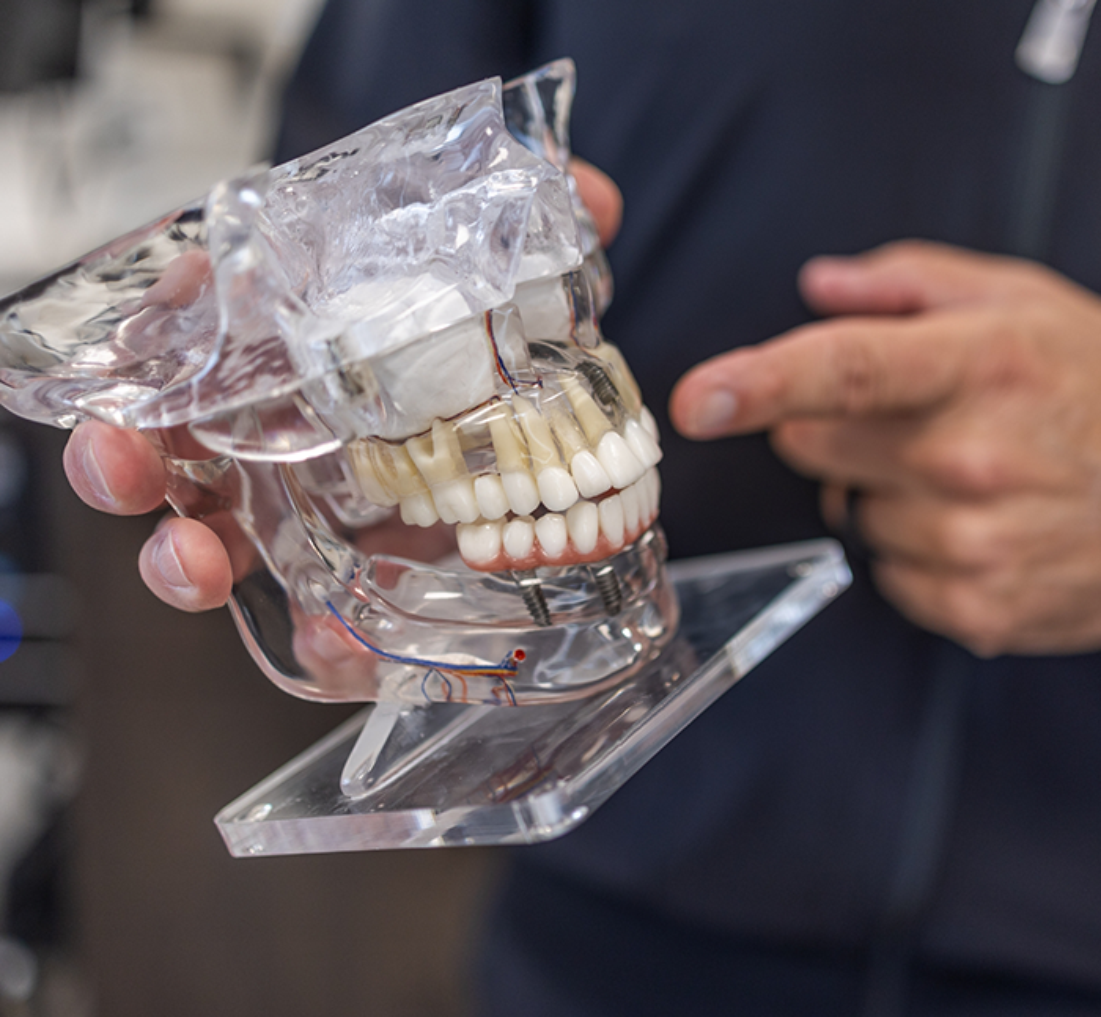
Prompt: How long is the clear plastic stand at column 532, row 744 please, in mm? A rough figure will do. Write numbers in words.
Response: One hundred forty millimetres.

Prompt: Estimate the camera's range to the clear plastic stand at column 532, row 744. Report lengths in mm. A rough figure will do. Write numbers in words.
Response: Two hundred ninety-eight millimetres.

